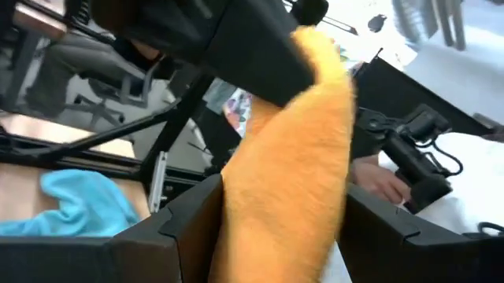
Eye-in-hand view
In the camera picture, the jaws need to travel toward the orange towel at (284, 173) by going up.
